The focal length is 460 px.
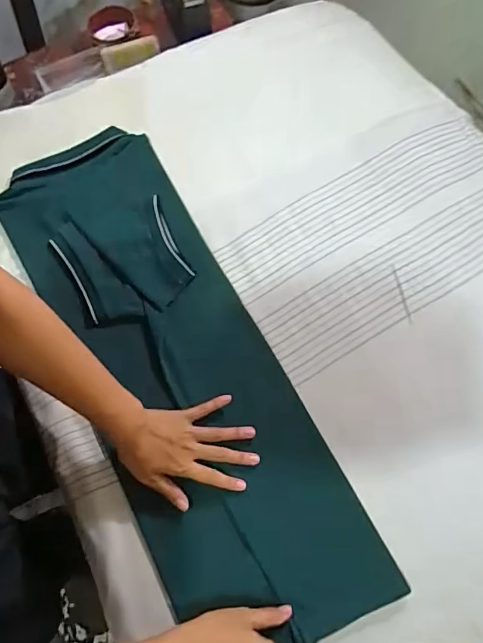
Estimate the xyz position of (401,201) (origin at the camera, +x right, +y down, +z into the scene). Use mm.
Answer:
(224, -169, 704)

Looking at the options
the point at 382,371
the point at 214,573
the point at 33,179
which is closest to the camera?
the point at 214,573

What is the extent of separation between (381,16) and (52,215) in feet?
2.87

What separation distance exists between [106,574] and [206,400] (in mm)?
249

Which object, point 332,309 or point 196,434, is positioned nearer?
point 196,434

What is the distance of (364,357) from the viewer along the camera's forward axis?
24.25 inches

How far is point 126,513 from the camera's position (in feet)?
1.78

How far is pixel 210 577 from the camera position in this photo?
1.735 feet

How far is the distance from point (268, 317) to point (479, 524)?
351 mm

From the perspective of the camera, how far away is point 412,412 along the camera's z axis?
1.941 ft

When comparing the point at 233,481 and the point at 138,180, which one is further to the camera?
the point at 138,180

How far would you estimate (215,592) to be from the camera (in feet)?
1.71

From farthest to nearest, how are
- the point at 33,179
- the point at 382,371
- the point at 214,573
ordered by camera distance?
the point at 33,179 → the point at 382,371 → the point at 214,573

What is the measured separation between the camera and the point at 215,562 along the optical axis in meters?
0.54

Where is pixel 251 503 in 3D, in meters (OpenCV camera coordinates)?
(0.011, 0.228, 0.563)

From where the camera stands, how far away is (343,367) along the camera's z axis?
0.61 meters

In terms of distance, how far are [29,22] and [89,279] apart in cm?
66.7

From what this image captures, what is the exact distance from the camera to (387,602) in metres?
0.52

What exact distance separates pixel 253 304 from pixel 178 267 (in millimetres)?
118

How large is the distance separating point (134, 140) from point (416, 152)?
0.43 metres

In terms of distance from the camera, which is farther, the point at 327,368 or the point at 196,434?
the point at 327,368

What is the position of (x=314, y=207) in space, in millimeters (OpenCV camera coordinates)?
(102, -165, 704)

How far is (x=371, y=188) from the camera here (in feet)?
2.35
